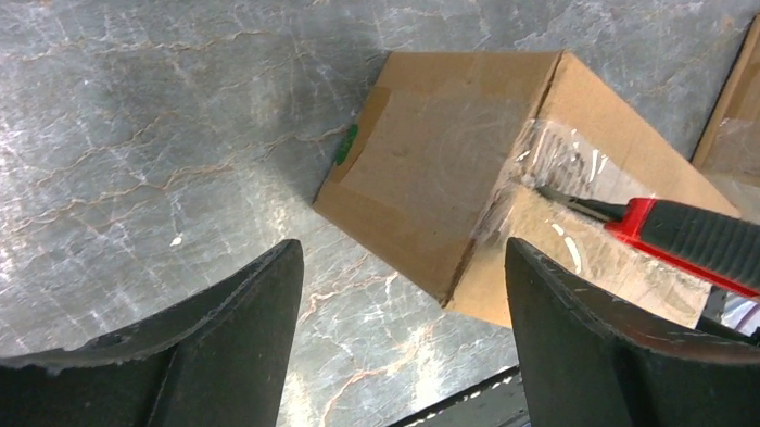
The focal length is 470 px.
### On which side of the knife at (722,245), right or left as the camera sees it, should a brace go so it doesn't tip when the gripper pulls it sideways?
left

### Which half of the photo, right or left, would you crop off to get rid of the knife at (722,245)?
right

